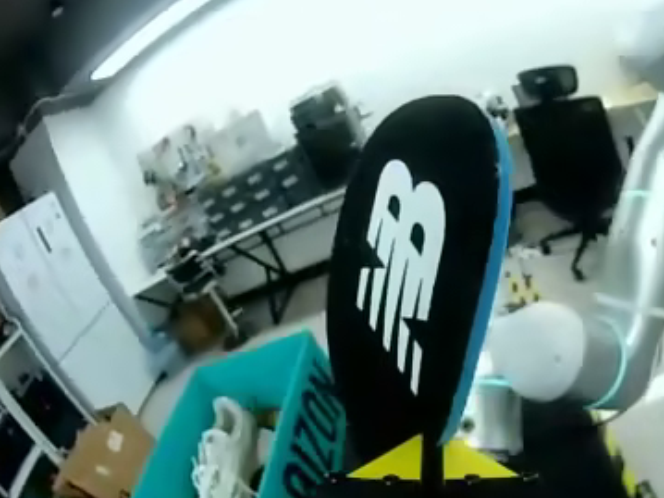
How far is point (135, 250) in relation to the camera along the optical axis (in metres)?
3.49

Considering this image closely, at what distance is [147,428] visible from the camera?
8.169ft

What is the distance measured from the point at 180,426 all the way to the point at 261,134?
224.5cm

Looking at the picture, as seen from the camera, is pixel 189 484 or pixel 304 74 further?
pixel 304 74

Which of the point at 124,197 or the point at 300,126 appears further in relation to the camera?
the point at 124,197

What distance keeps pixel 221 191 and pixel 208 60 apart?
3.739ft

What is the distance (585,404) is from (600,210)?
170.9 centimetres

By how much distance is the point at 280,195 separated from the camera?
267.9 centimetres

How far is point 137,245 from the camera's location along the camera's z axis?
3491mm

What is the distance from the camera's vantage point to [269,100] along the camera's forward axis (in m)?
2.85

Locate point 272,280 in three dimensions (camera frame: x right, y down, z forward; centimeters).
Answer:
(-52.2, 26.3, 339.1)

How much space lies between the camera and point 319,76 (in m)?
2.71

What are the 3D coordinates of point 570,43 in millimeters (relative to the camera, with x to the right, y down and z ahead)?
(1622, -1599, 2209)

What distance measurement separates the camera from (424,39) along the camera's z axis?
2.46 meters

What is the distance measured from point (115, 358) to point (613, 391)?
337.0 cm

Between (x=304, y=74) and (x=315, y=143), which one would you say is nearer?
(x=315, y=143)

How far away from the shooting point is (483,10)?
2.29 m
